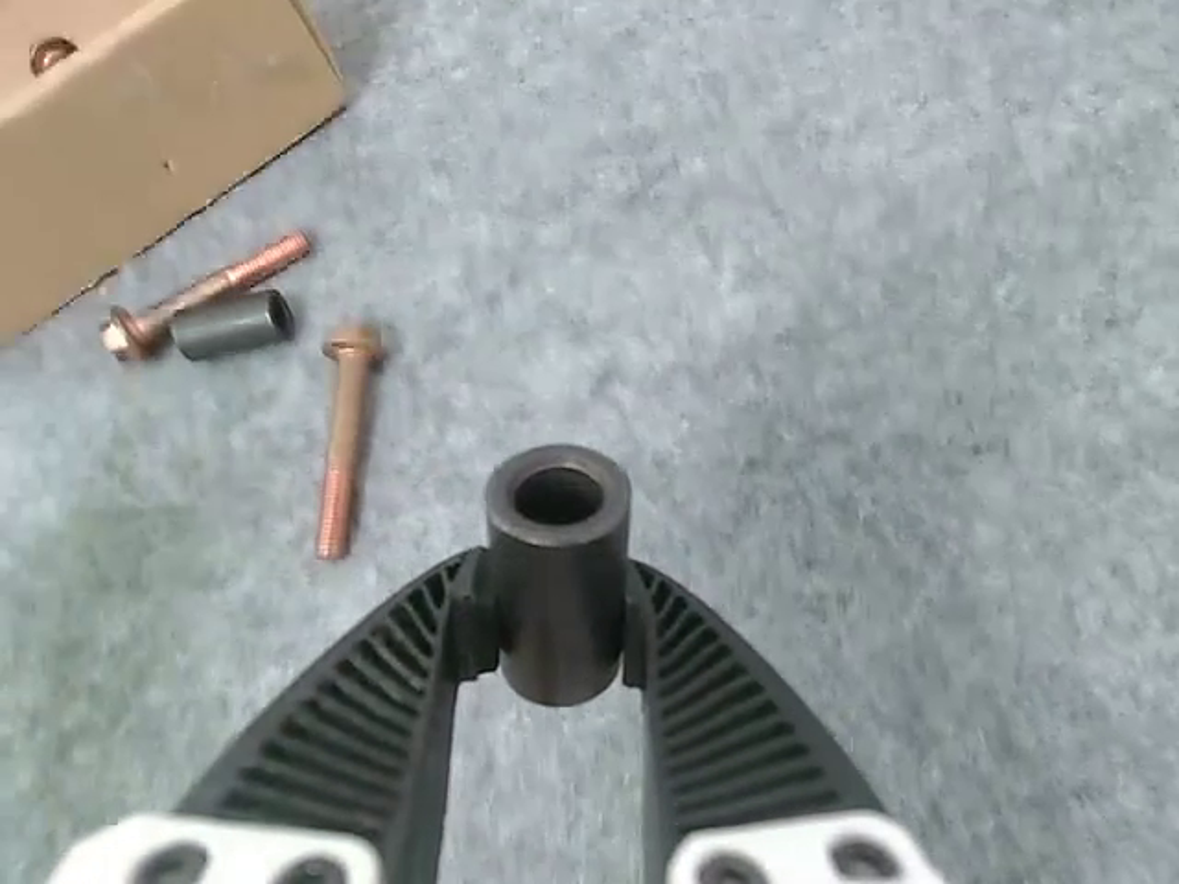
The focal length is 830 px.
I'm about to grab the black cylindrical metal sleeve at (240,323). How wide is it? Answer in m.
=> Roughly 0.019 meters.
